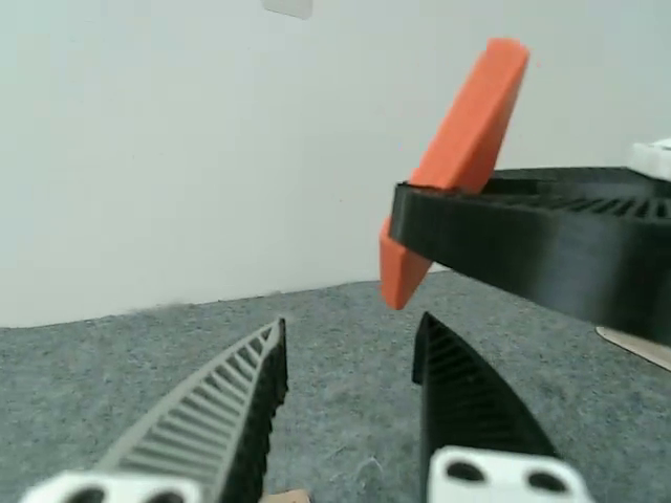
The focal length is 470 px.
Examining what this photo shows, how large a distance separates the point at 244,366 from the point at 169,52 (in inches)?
18.02

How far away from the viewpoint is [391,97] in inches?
22.39

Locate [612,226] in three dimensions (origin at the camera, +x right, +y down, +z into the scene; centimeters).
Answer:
(4.3, -0.4, 7.4)

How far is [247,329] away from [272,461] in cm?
18.4

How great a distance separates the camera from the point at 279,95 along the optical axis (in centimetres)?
52.6

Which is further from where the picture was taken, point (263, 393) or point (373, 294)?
point (373, 294)

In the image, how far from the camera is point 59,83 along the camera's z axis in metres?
0.455

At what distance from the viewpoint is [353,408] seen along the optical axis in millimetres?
441

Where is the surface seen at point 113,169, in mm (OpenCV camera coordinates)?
(-232, -89, 502)

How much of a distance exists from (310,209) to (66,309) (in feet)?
0.997

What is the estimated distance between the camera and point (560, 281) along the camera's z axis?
0.257 ft

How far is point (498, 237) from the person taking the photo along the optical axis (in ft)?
0.275

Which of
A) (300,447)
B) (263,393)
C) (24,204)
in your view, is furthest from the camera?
(24,204)

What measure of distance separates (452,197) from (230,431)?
0.197 ft

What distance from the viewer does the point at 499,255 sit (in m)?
0.084

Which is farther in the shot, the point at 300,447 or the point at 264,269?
the point at 264,269

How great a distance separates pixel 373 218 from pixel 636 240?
0.560 metres

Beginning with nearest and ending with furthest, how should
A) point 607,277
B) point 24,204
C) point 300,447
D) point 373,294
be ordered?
point 607,277
point 300,447
point 24,204
point 373,294

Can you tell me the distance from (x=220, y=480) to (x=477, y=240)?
5.9 cm

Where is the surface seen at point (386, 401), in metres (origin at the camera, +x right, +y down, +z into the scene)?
(0.050, 0.142, 0.455)

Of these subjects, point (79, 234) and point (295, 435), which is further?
point (79, 234)

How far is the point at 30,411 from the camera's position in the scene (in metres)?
0.397

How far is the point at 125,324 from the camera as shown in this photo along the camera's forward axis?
0.521 meters
